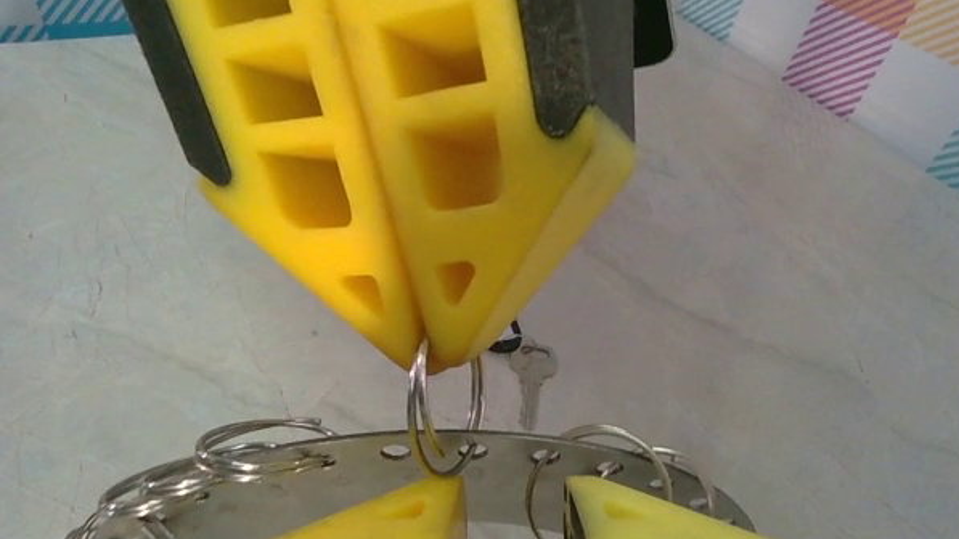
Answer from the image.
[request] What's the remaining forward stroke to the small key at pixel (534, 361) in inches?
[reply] 8.1 inches.
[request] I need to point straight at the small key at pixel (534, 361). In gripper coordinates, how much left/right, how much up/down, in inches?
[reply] Right by 0.5 inches and down by 4.5 inches.
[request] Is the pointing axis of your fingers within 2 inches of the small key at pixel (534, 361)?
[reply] No.
